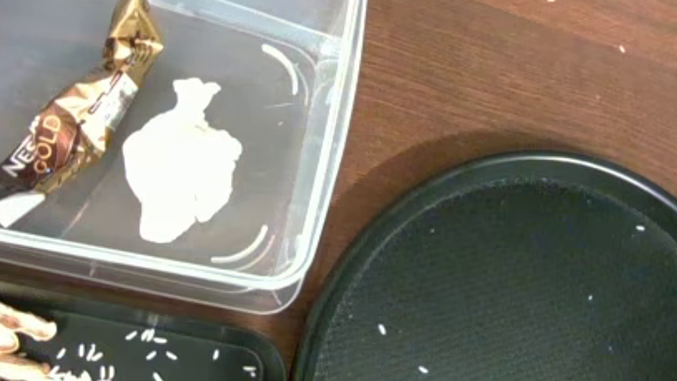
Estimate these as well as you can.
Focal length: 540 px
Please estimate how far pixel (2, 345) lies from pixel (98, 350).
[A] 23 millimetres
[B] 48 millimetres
[B]
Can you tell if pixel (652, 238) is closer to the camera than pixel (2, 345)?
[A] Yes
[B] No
[B]
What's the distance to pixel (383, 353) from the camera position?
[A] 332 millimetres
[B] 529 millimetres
[A]
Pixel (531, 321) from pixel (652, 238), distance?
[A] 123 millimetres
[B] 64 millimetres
[A]
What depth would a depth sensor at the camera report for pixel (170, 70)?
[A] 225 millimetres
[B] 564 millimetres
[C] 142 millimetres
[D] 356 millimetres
[D]
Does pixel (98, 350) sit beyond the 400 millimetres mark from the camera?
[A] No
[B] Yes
[A]
